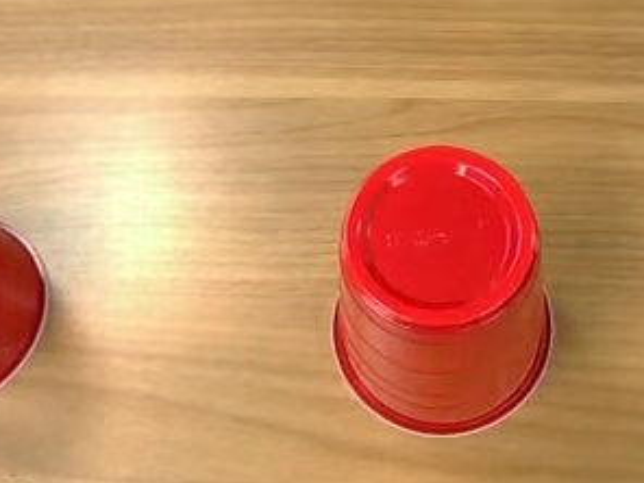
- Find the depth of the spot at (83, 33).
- ~45.2 cm
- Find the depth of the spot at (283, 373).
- ~37.3 cm
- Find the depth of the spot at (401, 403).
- ~33.7 cm
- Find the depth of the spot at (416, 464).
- ~35.1 cm
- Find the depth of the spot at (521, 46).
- ~41.4 cm
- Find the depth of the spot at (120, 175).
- ~41.9 cm
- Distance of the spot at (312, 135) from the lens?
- ~41.3 cm
